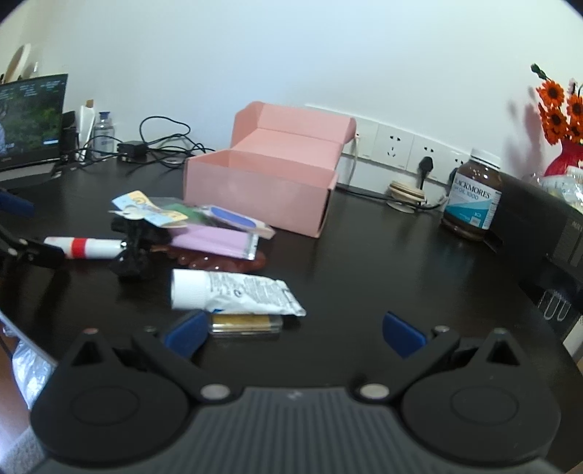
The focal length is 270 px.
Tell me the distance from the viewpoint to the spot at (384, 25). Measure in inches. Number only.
17.0

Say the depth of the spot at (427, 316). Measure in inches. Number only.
8.0

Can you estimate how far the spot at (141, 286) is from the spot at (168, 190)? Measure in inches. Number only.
9.1

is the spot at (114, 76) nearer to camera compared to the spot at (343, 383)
no

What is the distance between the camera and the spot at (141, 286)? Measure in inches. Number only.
6.8

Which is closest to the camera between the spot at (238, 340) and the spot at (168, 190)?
spot at (238, 340)

